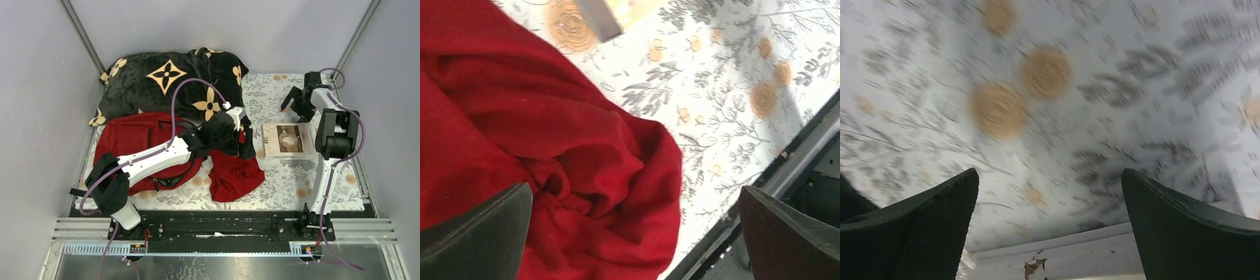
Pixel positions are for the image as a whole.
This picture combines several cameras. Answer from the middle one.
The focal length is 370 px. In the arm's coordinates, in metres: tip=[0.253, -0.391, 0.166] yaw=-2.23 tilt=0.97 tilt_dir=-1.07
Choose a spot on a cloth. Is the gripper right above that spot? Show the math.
Cloth: pixel (449, 133)
Going straight down, the gripper lands at: (554, 170)
Offset right in the image ≈ -0.063 m
Offset up in the image ≈ 0.023 m
Image right, in the arm's axes = (cos(yaw), sin(yaw)) = (cos(-2.23), sin(-2.23)) = (-0.612, -0.790)
Image up, in the arm's axes = (-sin(yaw), cos(yaw)) = (0.790, -0.612)
Move = offset right · image right + offset up · image up = -0.063 · (-0.612, -0.790) + 0.023 · (0.790, -0.612) = (0.057, 0.036) m
Goal = tip + move = (0.253, -0.391) + (0.057, 0.036) = (0.310, -0.355) m
Distance to move = √(0.057² + 0.036²) = 0.067 m
Lined up (within 0.02 m)? 0.067 ≥ 0.02, so no
